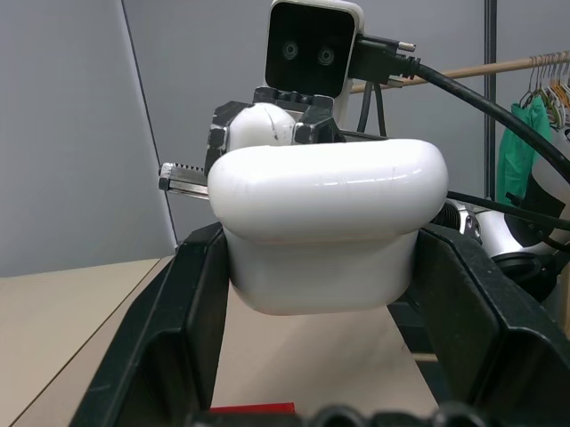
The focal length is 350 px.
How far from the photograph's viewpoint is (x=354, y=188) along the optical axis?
69 millimetres

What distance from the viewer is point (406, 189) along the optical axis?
70 millimetres

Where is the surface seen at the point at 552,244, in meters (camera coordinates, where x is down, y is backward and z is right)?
(0.026, -0.299, 0.230)

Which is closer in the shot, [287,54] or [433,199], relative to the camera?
[433,199]

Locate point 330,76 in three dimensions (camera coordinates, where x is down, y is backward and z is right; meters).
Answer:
(-0.069, -0.176, 0.023)

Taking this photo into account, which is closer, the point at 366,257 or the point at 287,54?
the point at 366,257

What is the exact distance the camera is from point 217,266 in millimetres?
82

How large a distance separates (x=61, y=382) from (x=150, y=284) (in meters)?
0.392

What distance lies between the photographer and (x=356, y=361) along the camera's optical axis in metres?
0.326

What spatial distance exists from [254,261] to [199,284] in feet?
0.061

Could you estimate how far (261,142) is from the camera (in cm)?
10.6

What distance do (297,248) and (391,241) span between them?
0.87 inches

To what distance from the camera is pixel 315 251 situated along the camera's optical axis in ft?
0.275

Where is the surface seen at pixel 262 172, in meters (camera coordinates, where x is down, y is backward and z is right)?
(-0.008, -0.071, -0.005)

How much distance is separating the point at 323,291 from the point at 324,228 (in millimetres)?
24

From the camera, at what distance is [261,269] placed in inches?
3.44

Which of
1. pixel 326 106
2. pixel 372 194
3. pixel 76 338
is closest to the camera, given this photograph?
pixel 372 194

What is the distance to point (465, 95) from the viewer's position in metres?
0.173

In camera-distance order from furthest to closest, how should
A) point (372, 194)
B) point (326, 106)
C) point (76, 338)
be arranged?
point (76, 338) > point (326, 106) > point (372, 194)

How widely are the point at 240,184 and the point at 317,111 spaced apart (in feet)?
0.281

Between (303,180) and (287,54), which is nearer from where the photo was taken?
(303,180)

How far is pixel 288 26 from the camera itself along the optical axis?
168 millimetres

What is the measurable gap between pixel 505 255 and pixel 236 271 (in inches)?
12.00
